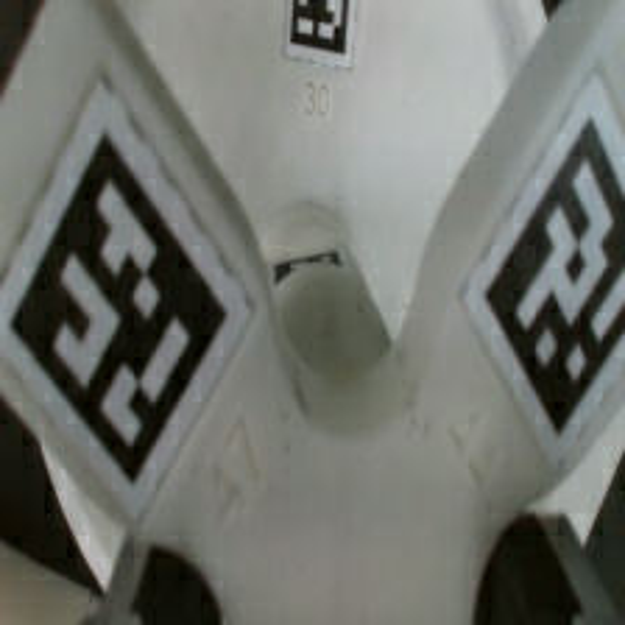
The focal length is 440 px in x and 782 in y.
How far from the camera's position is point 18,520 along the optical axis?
0.18m

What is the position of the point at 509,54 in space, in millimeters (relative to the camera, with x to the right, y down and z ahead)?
(71, -53, 164)

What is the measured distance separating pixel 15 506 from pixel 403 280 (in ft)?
0.55

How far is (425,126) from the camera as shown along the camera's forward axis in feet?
0.56

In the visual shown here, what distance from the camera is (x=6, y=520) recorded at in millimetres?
182

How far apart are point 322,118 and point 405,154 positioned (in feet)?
0.11

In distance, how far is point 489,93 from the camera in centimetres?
16.9

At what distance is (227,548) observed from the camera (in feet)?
0.22

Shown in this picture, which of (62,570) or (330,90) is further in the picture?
(62,570)

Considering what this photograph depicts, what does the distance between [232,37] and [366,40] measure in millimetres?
48

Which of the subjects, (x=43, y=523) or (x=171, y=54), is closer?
(x=171, y=54)

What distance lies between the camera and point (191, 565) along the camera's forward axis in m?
0.07

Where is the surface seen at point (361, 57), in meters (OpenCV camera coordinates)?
(0.016, -0.052, 0.162)

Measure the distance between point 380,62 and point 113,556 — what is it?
0.491 feet

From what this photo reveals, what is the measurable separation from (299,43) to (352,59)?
20mm

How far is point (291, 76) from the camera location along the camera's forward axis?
0.16m

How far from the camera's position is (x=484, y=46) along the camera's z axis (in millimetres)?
166

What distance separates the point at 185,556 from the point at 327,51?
12.2 centimetres

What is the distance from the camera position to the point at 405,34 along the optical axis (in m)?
0.16

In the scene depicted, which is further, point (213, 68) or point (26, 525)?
point (26, 525)

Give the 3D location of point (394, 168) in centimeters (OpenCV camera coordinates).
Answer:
(3.0, -3.0, 17.1)
